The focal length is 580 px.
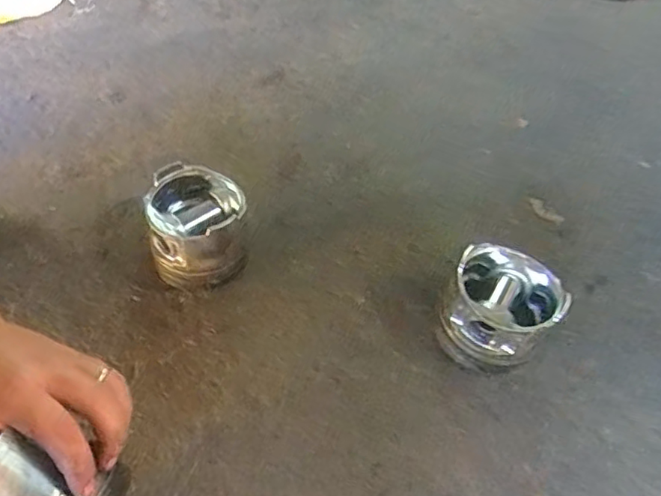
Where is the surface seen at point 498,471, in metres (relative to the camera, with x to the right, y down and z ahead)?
(0.139, 0.186, 0.487)

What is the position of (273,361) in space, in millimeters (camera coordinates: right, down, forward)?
(-52, 103, 520)

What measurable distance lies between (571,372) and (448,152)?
0.32m

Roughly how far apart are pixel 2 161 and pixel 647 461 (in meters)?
0.71

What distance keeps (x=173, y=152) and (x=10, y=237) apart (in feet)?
0.67

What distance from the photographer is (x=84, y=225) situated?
595 millimetres

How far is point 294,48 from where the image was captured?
0.86m

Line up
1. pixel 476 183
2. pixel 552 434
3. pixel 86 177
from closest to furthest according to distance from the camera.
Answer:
pixel 552 434 < pixel 86 177 < pixel 476 183

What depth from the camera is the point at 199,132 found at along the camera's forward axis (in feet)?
2.34

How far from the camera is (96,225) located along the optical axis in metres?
0.59

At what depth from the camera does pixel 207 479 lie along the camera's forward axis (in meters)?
0.45

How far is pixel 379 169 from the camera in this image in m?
0.71

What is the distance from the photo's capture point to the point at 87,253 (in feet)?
1.87

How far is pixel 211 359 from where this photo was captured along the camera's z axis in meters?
0.51

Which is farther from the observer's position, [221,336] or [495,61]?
[495,61]

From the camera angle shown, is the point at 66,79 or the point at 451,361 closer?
the point at 451,361

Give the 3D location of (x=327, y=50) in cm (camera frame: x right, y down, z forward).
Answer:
(-0.5, -29.8, 87.2)

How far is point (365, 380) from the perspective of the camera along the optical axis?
0.52 m

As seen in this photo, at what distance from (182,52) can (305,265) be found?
0.42 m

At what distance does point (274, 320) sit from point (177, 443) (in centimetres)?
14.4

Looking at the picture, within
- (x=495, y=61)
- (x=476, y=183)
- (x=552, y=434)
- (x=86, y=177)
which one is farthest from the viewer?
(x=495, y=61)

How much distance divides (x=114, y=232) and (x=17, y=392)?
0.28 metres

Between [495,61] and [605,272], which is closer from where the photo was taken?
[605,272]
